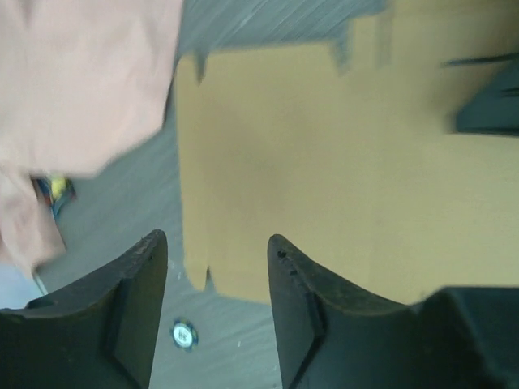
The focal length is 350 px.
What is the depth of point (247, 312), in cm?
38.1
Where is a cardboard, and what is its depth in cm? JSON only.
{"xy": [328, 162], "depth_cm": 31.3}
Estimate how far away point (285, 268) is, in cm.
10.3
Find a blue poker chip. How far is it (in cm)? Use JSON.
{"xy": [184, 332], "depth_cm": 42.3}
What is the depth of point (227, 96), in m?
0.344
